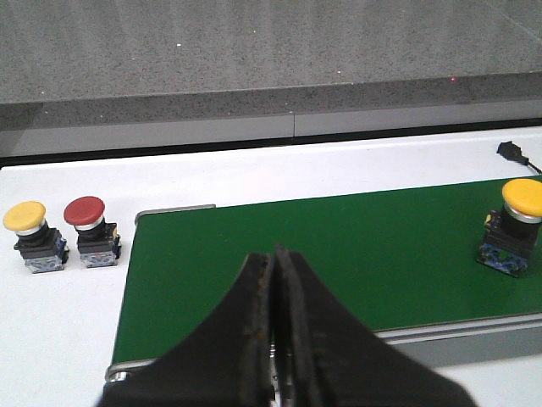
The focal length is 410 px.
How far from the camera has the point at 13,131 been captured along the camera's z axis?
0.556m

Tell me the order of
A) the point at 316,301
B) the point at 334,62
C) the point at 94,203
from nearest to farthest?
the point at 316,301 < the point at 94,203 < the point at 334,62

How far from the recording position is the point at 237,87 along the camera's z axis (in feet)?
1.767

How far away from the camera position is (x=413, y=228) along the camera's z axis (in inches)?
15.23

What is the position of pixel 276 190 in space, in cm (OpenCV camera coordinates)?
(0.6, 0.7, 53.4)

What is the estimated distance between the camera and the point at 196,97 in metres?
0.538

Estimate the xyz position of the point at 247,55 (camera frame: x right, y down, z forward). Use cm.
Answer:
(-3.5, -18.9, 61.0)

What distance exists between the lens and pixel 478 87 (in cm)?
56.0

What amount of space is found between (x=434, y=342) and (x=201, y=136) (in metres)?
0.397

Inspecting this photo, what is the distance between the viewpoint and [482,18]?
693 mm

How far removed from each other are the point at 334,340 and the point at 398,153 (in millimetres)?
539

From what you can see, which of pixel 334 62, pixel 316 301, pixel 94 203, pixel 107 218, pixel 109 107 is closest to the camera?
pixel 316 301

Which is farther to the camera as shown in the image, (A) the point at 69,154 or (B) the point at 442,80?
(A) the point at 69,154

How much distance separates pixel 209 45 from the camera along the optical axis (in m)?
0.642

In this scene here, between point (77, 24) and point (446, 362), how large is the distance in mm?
737

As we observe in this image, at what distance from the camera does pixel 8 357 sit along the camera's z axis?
1.231ft

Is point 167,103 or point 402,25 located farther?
point 402,25

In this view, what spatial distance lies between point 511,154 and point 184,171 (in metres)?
0.440

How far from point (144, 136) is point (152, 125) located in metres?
0.022

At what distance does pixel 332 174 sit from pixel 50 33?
520mm

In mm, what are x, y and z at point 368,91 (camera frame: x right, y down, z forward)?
(128, -124, 551)

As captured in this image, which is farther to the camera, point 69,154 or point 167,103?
point 69,154

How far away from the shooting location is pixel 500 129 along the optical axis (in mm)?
623
